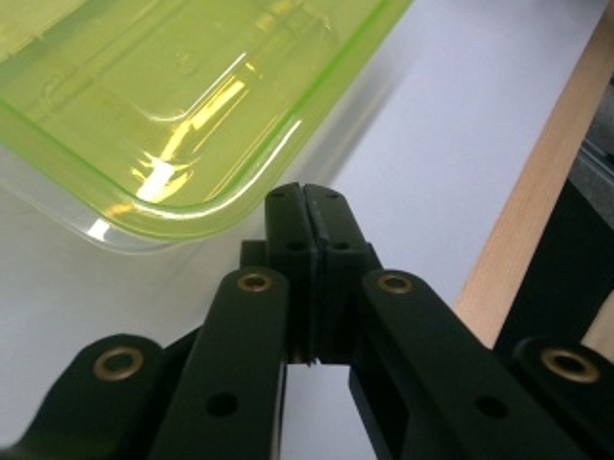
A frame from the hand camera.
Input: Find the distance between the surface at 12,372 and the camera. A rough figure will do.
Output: 105 mm
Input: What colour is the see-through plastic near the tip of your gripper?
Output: Green
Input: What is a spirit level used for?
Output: A spirit level is used to check whether a surface is perfectly horizontal or vertical.
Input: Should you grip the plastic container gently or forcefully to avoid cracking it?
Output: Gently
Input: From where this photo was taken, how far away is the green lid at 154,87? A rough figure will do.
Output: 149 mm
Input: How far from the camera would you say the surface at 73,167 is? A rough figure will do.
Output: 128 mm
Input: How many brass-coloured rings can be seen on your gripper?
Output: There are four brass-coloured rings on my gripper.
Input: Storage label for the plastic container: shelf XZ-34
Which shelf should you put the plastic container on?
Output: Shelf XZ-34
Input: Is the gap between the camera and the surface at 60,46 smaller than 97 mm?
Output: no
